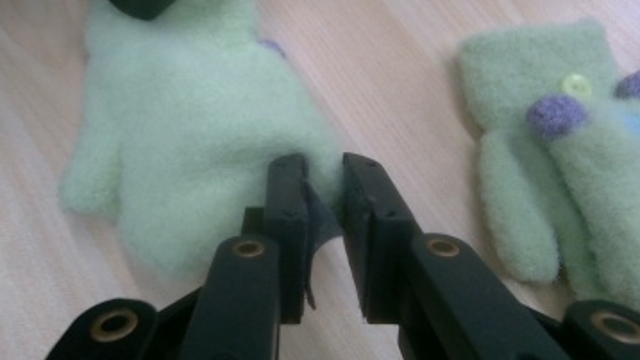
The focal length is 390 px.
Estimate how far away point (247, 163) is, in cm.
8.8
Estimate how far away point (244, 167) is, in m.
0.088
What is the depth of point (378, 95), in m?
0.148
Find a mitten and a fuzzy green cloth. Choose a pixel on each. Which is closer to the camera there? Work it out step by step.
Mitten: at (201, 110), depth ≈ 8.9 cm
Fuzzy green cloth: at (574, 140), depth ≈ 11.6 cm
Compare the depths: 8.9 < 11.6
Closer: mitten
